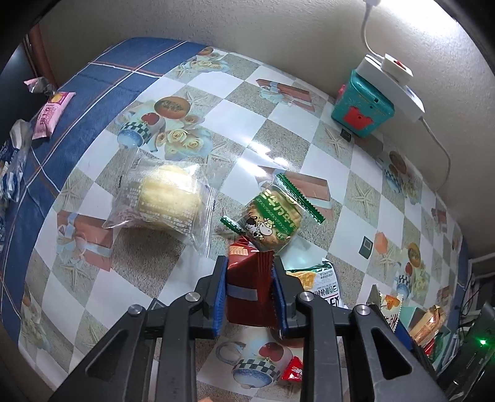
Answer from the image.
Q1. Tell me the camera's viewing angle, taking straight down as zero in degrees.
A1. ~23 deg

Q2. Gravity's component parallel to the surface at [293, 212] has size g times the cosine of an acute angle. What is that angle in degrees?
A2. ~84 deg

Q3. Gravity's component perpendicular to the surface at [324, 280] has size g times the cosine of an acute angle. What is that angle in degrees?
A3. ~2 deg

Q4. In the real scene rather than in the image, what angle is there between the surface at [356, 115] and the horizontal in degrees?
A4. ~82 deg

